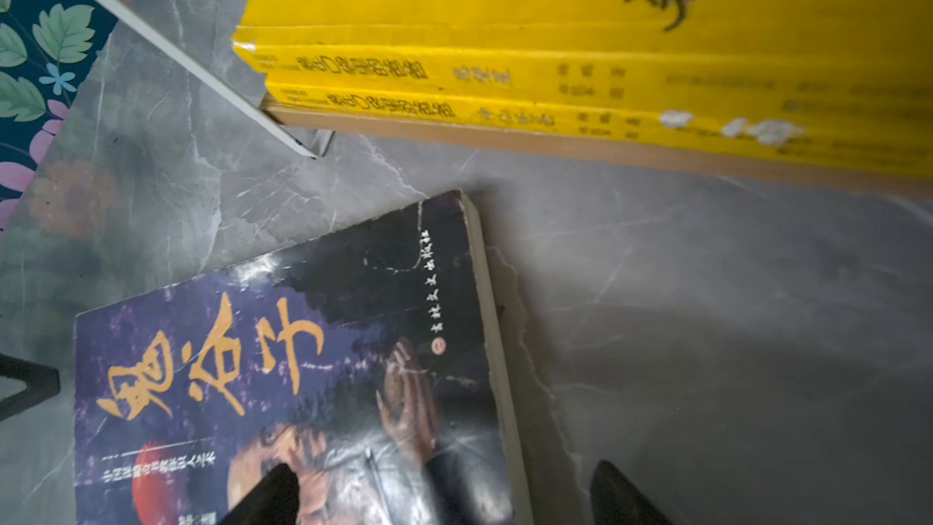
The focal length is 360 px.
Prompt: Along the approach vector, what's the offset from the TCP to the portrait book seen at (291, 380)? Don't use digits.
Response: fifty millimetres

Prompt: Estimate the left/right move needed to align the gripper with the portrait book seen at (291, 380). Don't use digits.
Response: left fifty-seven millimetres

